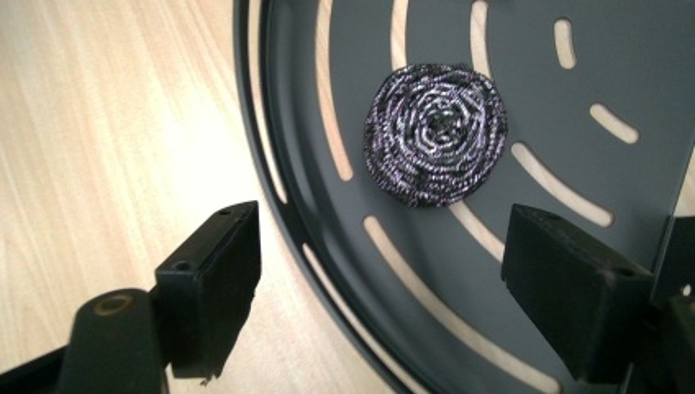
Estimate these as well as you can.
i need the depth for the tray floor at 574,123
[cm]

16.9 cm

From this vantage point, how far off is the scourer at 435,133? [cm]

13.9 cm

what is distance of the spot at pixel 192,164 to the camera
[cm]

19.4 cm

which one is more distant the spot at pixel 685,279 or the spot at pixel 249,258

The spot at pixel 685,279

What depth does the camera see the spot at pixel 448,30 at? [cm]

18.1 cm

